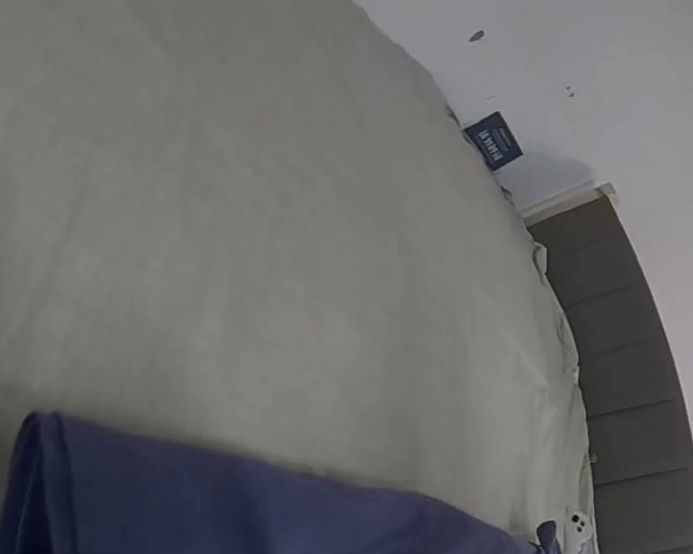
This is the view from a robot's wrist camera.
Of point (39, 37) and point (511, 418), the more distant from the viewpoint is point (511, 418).
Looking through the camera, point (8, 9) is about 14.9 cm away.
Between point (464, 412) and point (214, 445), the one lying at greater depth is point (464, 412).
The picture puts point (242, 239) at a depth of 20.8 cm.
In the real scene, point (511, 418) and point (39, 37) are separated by 55.6 cm, point to point.
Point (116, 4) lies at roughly 21.1 cm from the camera.
